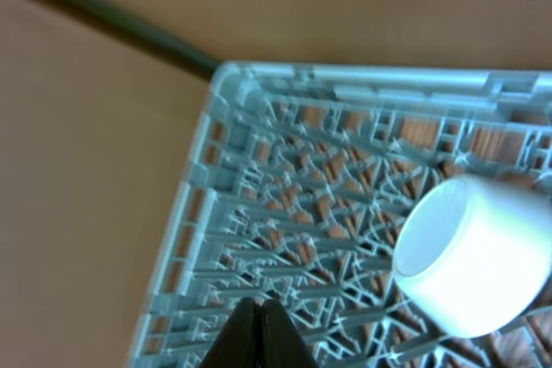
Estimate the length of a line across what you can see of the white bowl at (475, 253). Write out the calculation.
Actual size: about 10.6 cm
Opposite edges: (423, 311), (528, 191)
Size in pixels = sqrt((528 - 423)^2 + (311 - 191)^2) = 159 px
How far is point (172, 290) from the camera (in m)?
0.521
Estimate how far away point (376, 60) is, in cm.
34.8
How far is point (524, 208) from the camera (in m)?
0.224
